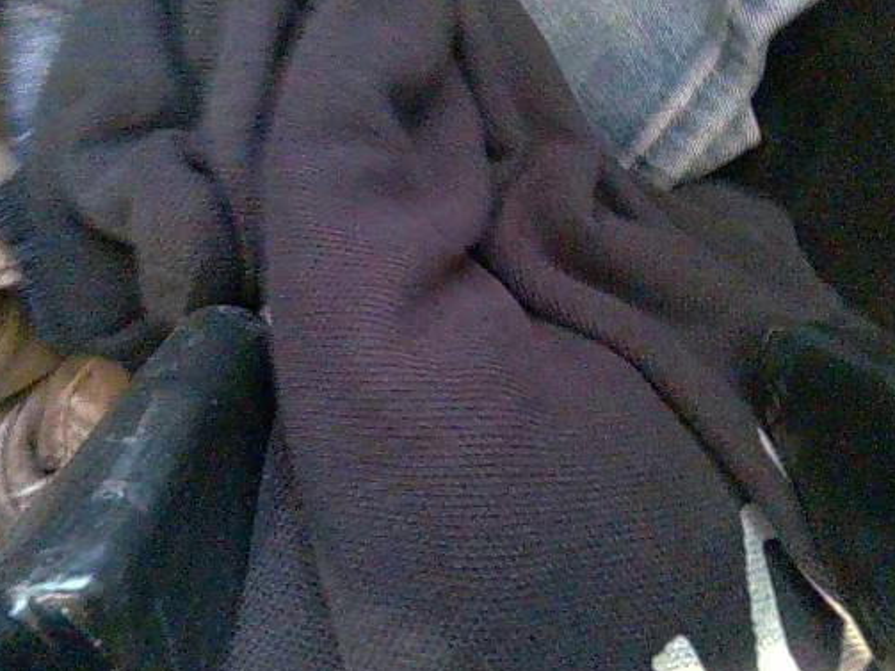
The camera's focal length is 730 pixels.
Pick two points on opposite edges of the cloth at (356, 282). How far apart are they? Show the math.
Real span ~ 14.3 cm
Edge pixels: (27, 282), (821, 282)
Span in the image = 821 - 27 = 794 px
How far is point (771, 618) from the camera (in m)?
0.085
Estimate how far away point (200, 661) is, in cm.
6.9
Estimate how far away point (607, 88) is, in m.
0.161
